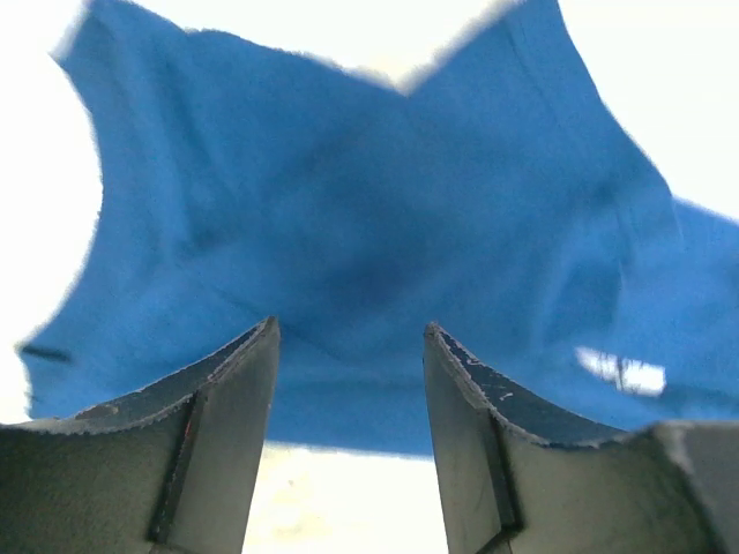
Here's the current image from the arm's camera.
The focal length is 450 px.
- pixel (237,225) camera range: 19.7 centimeters
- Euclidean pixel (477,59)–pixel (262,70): 9.3 centimeters
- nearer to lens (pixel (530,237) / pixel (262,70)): pixel (262,70)
